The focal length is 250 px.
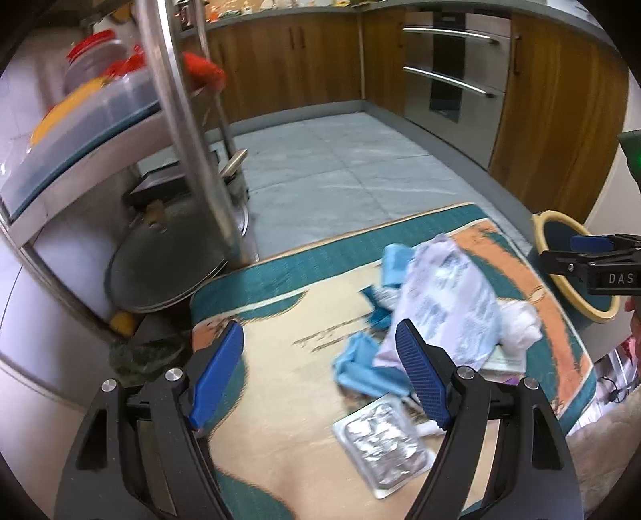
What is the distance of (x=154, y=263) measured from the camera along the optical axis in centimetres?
38.1

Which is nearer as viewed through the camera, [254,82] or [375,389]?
[375,389]

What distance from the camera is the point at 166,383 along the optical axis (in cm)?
6.2

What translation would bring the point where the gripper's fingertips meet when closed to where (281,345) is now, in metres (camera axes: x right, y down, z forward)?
(-0.040, 0.058, 0.135)

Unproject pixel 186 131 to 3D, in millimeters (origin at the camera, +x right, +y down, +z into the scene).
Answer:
(-124, -125, 186)

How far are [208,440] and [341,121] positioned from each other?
5.266ft

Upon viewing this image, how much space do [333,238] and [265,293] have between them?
13.0 cm

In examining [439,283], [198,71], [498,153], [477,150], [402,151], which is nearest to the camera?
[439,283]

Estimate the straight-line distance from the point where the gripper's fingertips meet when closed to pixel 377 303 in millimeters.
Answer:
138

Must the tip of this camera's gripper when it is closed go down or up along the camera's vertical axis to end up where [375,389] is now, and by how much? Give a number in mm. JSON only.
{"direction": "down", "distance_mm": 89}

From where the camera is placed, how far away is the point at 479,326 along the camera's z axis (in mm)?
210

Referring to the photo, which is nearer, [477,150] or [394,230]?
[394,230]

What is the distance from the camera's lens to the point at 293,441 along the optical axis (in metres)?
0.194

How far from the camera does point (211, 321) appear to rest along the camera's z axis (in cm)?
28.7

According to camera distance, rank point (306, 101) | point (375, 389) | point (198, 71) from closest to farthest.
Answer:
point (375, 389), point (198, 71), point (306, 101)

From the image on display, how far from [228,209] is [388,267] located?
202 mm

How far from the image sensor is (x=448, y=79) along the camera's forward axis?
2.058 ft

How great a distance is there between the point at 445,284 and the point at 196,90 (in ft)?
1.399

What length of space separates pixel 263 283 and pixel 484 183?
0.887 m

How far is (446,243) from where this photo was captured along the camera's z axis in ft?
0.847

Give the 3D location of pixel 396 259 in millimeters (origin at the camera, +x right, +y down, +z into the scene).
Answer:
(94, -4, 285)

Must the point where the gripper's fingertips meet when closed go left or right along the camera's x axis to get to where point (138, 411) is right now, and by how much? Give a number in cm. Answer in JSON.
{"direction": "left", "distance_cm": 5.9}

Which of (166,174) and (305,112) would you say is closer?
(166,174)

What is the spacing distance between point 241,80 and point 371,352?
1521 mm

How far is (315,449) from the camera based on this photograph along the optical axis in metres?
0.188

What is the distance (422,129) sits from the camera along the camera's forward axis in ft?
3.214

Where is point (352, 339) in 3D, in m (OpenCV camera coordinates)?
(0.034, 0.075, 0.232)
